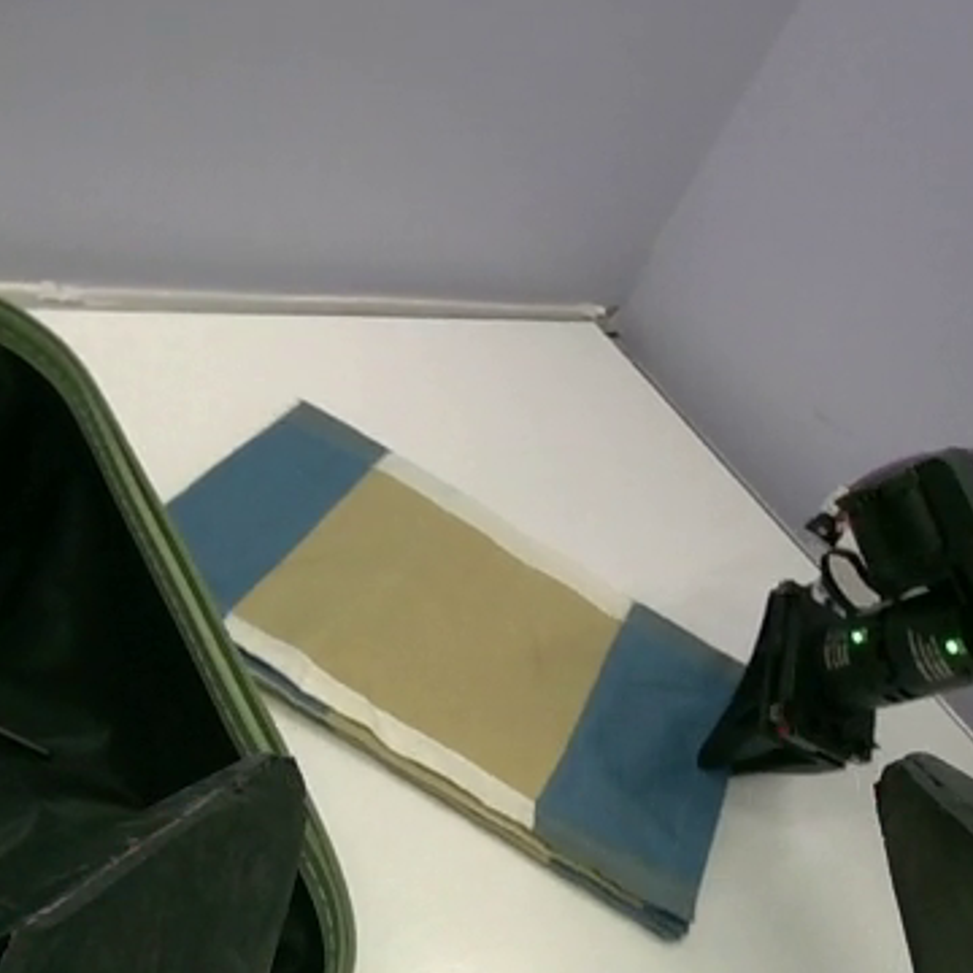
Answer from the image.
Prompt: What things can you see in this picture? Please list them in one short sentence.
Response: There is a folded striped cloth, a white surface, grey walls, a dark open container with a green rim, another robot arm's gripper on the right, and dark gripper fingers at the bottom.

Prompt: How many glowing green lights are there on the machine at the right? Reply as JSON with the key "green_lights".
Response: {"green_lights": 2}

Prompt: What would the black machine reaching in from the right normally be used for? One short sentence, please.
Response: It is a robot gripper, normally used for grasping and moving objects.

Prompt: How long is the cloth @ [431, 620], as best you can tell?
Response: Estimated 37 centimeters.

